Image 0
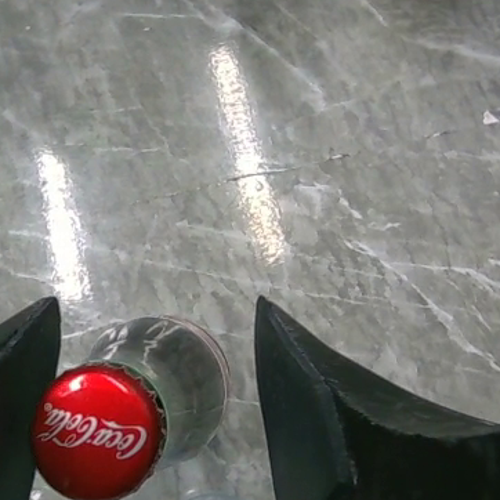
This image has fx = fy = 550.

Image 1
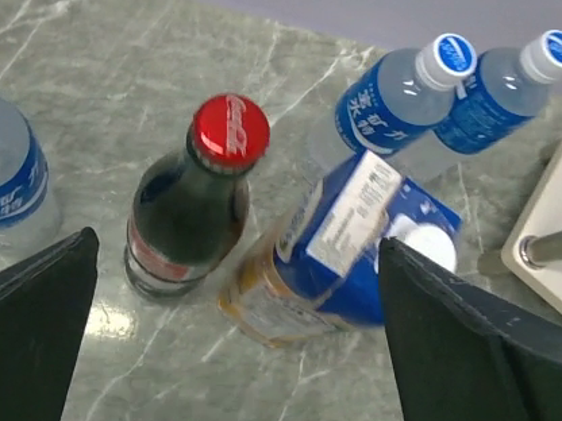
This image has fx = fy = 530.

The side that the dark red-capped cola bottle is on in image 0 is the left.
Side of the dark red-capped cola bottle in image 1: left.
